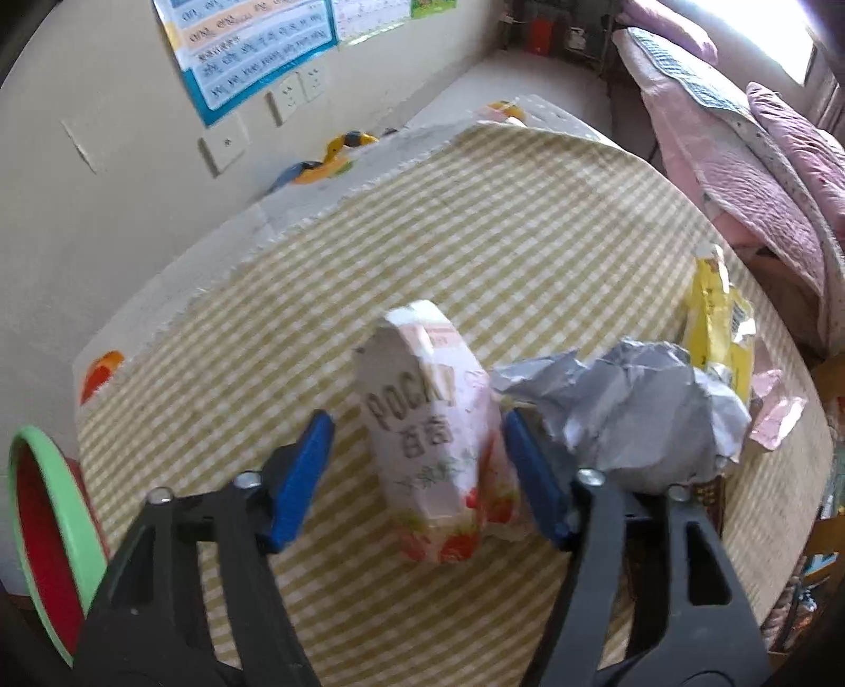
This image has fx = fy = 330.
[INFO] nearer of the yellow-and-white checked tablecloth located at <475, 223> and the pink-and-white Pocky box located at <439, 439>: The pink-and-white Pocky box
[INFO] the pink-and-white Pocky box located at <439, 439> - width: 1.9 in
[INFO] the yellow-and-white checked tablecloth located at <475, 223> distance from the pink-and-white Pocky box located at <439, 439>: 5.3 in
